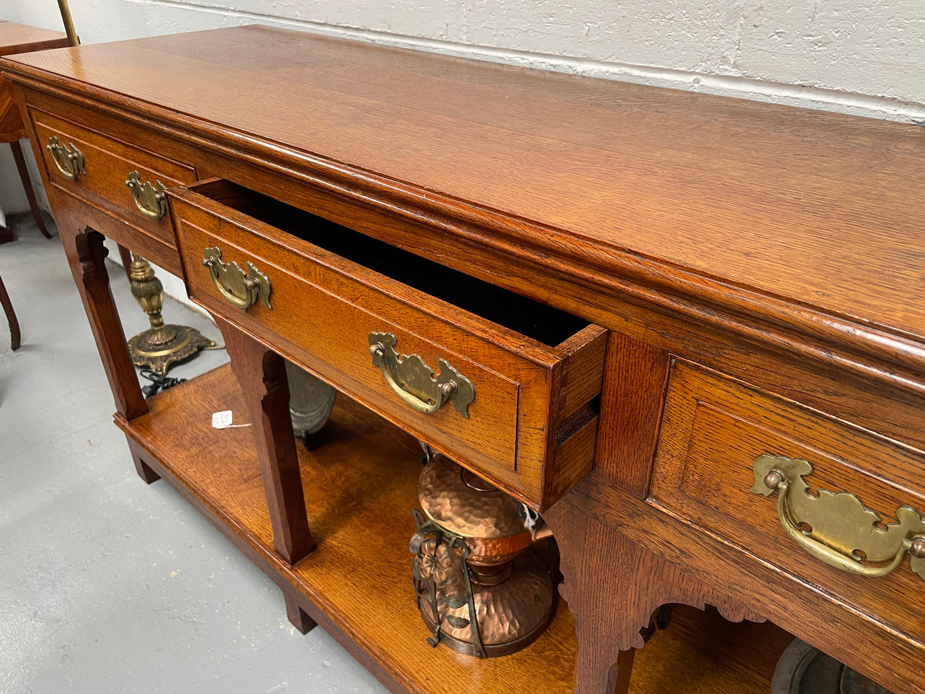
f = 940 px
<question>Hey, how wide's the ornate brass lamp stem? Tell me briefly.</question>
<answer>Just about 5.8 inches.</answer>
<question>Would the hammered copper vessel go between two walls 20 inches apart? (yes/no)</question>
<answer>Yes</answer>
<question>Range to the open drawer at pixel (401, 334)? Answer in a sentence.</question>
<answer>The depth is 32.5 inches.</answer>
